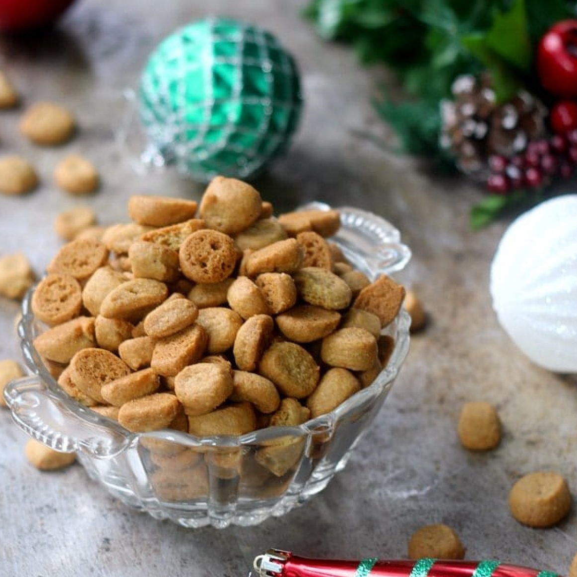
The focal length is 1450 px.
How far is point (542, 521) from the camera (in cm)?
49.0
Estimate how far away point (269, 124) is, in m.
0.586
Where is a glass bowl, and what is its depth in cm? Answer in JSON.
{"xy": [217, 460], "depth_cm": 44.6}
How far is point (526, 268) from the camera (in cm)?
51.7
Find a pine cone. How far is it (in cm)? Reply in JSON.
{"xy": [487, 124], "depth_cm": 59.8}
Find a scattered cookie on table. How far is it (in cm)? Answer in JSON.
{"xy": [540, 499], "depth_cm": 48.8}
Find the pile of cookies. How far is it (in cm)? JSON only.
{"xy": [215, 318], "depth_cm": 45.6}
